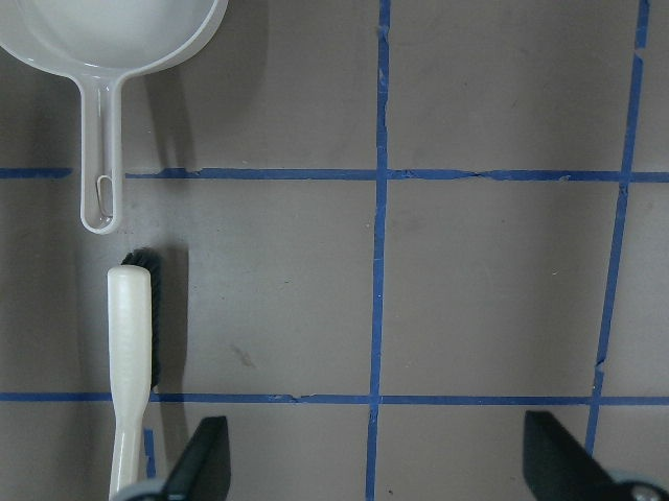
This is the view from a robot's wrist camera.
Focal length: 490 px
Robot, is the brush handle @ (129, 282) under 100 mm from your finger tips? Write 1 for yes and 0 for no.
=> 0
